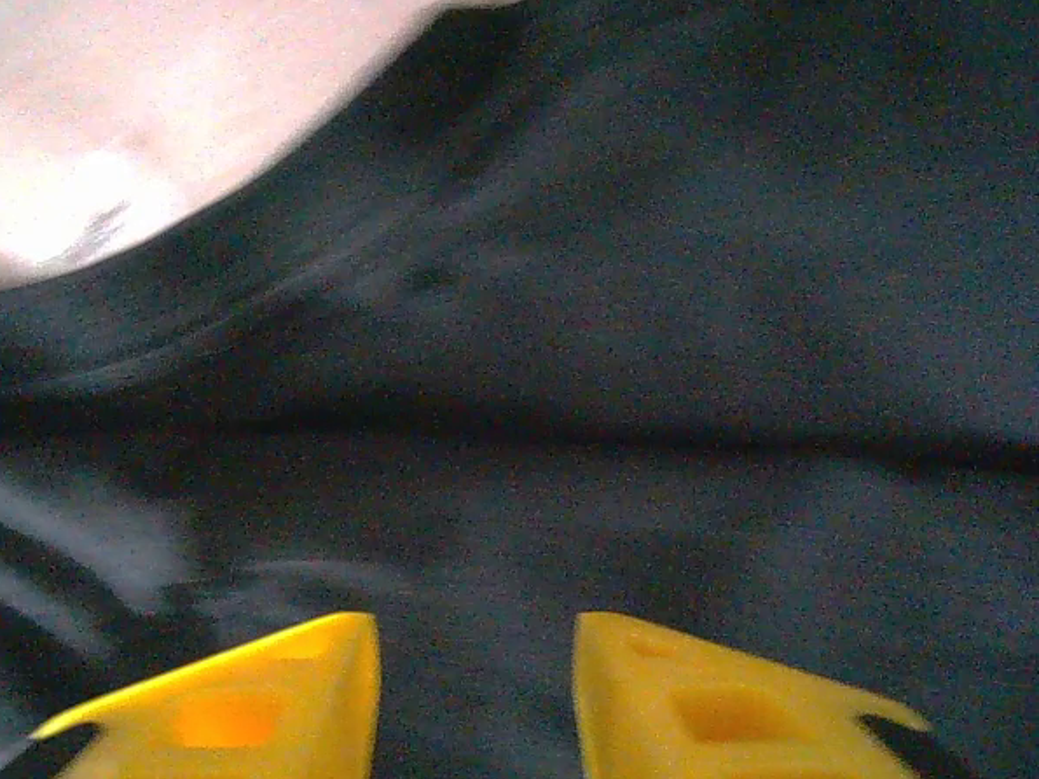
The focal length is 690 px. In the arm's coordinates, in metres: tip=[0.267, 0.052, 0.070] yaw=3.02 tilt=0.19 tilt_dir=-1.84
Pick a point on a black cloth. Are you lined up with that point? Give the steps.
Black cloth: pixel (638, 308)
Where the gripper would land: (466, 488)
Error right in the picture ≈ 0.036 m
Error up in the picture ≈ 0.037 m
Picture right, in the arm's axes = (cos(yaw), sin(yaw)) = (cos(3.02), sin(3.02)) = (-0.993, 0.121)
Picture up, in the arm's axes = (-sin(yaw), cos(yaw)) = (-0.121, -0.993)
Move = error right × picture right + error up × picture up = 0.036 × (-0.993, 0.121) + 0.037 × (-0.121, -0.993) = (-0.040, -0.032) m
Goal = tip + move = (0.267, 0.052) + (-0.040, -0.032) = (0.227, 0.020) m
Length of the move = √((-0.040)² + (-0.032)²) = 0.051 m
Lined up (within 0.02 m)? 0.051 ≥ 0.02, so no
